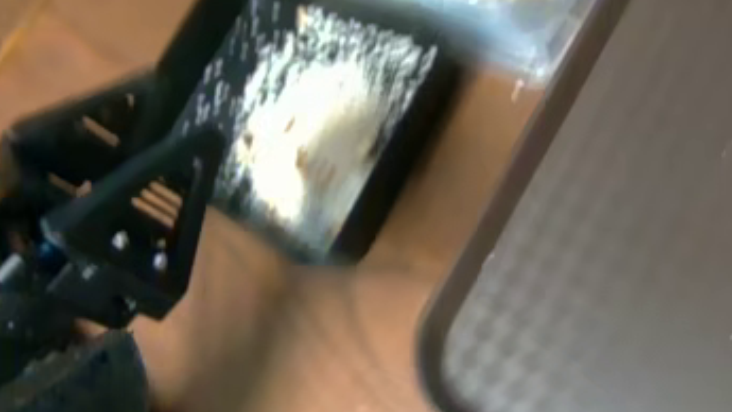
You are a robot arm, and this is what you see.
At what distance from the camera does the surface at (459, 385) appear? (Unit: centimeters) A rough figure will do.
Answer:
41
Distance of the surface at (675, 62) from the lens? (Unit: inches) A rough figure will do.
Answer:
15
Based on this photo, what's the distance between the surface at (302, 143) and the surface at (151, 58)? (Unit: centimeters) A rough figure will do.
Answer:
24
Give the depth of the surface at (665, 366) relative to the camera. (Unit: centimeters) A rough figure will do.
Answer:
34
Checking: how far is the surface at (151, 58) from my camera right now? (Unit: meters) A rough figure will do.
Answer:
0.68
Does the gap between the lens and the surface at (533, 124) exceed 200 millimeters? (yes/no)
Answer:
yes
